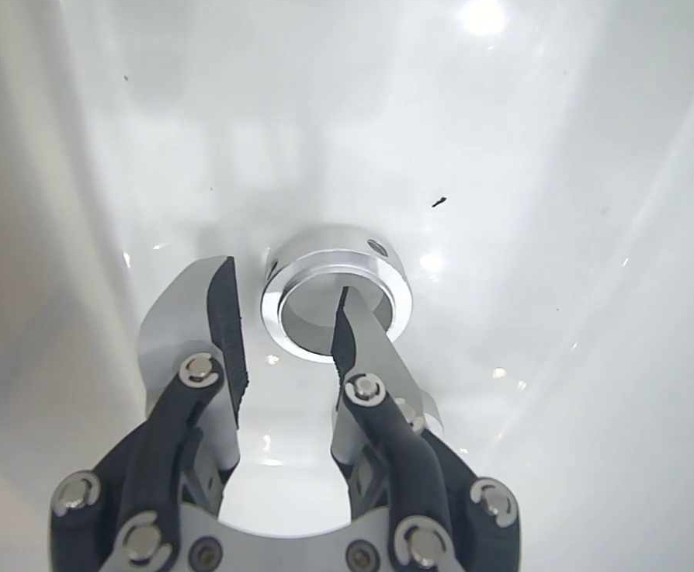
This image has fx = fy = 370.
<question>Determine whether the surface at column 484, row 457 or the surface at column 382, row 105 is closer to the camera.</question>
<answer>The surface at column 382, row 105</answer>
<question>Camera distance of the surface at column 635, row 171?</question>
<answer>12.4 centimetres</answer>
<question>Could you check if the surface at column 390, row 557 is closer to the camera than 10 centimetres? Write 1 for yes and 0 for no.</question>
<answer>1</answer>
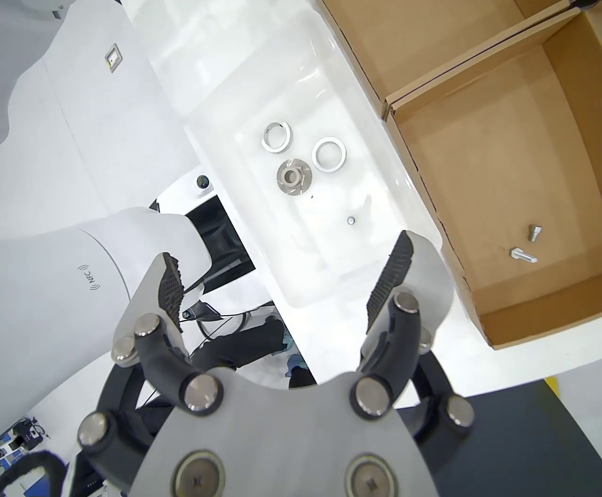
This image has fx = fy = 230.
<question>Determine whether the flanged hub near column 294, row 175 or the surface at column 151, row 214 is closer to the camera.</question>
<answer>The flanged hub near column 294, row 175</answer>
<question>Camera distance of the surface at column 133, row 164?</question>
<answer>126.6 centimetres</answer>
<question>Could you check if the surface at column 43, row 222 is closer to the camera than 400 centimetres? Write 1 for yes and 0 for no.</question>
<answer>1</answer>
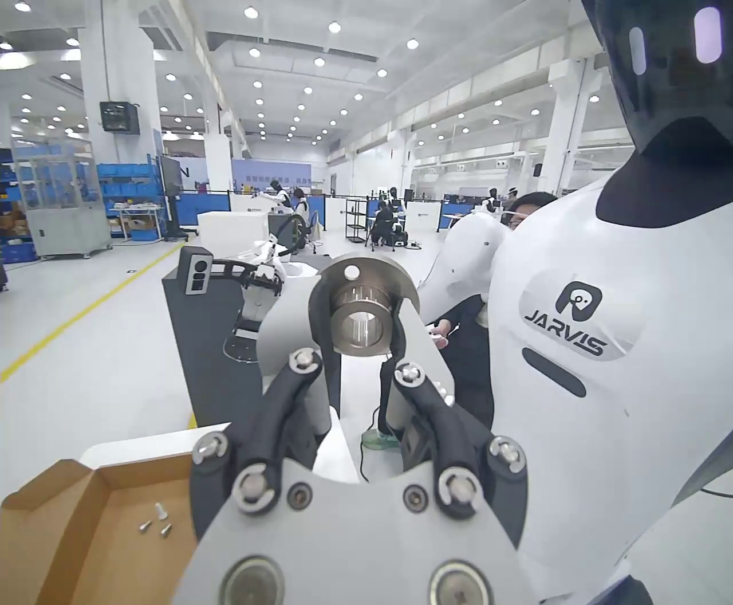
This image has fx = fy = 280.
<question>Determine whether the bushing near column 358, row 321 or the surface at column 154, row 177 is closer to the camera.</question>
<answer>The bushing near column 358, row 321</answer>
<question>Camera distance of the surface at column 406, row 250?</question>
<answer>603.0 centimetres</answer>
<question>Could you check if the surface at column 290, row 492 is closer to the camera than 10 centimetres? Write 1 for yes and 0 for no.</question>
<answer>1</answer>
